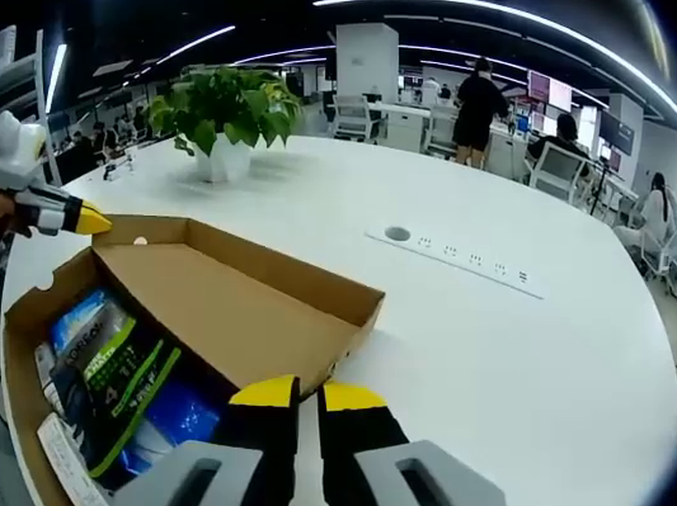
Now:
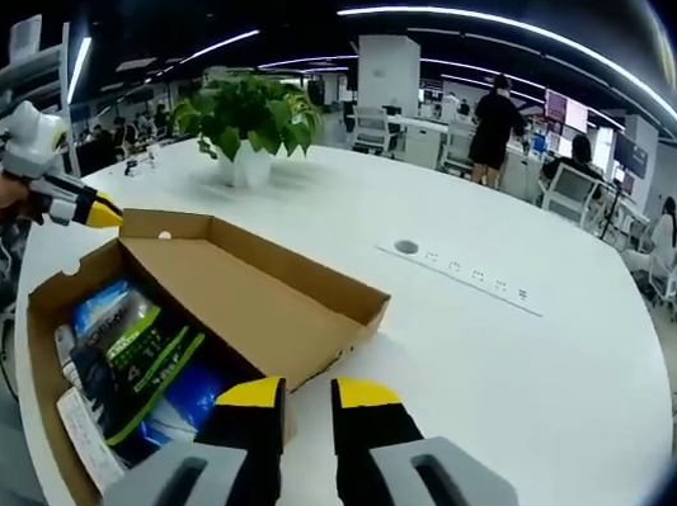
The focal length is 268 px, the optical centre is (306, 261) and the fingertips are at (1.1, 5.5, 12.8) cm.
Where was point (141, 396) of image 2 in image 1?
[120, 421]
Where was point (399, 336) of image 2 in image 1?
[395, 329]
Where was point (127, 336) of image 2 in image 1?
[103, 353]
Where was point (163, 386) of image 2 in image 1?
[140, 409]
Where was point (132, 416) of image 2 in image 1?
[113, 444]
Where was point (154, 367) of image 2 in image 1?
[130, 388]
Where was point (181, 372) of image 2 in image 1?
[159, 392]
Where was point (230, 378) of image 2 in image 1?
[211, 395]
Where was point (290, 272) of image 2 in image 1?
[273, 273]
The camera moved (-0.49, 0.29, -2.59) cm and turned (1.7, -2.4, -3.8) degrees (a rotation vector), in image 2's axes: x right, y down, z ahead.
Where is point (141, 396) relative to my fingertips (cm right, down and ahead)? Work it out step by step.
Match in image 1: (120, 421)
Lens distortion: too large to triangulate
Estimated depth ~ 14.9 cm
Right of the camera ~ -12.0 cm
Down from the camera ~ 9.8 cm
From the fingertips = (right, down, depth) - fingertips = (-12.0, 9.8, 14.9) - (1.1, 5.5, 12.8) = (-13.1, 4.3, 2.1) cm
Would the fingertips close on that exact spot? no
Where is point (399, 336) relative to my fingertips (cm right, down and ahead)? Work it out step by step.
Match in image 1: (395, 329)
Lens distortion: small
Without the rotation = (395, 329) rotated by (-1.7, 2.4, 3.8) degrees = (403, 345)
Parallax in y = 345 - 336 = 9 px, too small to triangulate
Estimated depth ~ 27.4 cm
Right of the camera ~ 10.2 cm
Down from the camera ~ 8.3 cm
From the fingertips = (right, down, depth) - fingertips = (10.2, 8.3, 27.4) - (1.1, 5.5, 12.8) = (9.1, 2.8, 14.6) cm
Would the fingertips close on that exact spot? no
